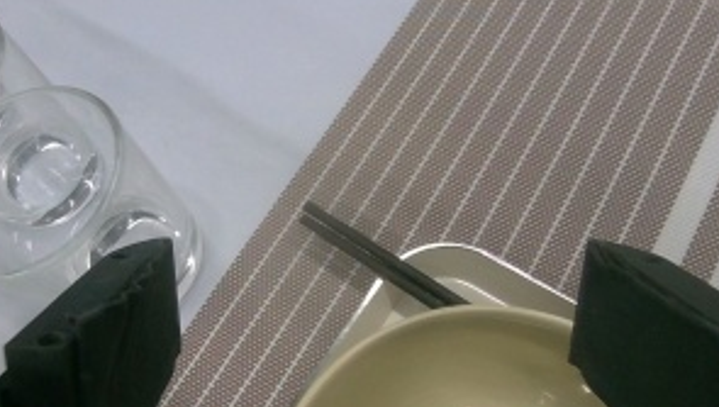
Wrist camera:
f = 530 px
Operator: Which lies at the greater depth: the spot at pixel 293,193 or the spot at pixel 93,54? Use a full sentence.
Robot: Between the spot at pixel 293,193 and the spot at pixel 93,54, the greater distance from the camera belongs to the spot at pixel 93,54.
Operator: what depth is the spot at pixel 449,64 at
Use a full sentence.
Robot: The spot at pixel 449,64 is at a depth of 27.2 centimetres.
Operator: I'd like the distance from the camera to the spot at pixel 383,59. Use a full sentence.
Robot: The distance from the camera to the spot at pixel 383,59 is 27.8 centimetres.
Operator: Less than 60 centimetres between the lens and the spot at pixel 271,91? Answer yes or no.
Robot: Yes.
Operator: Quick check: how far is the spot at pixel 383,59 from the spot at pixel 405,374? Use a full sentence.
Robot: Going straight from the spot at pixel 383,59 to the spot at pixel 405,374 covers 17.1 centimetres.
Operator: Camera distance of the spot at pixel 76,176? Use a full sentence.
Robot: Seen from the camera, the spot at pixel 76,176 lies at a depth of 26.3 centimetres.
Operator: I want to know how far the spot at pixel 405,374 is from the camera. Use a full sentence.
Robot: Measured from the camera, the spot at pixel 405,374 is 16.4 centimetres away.
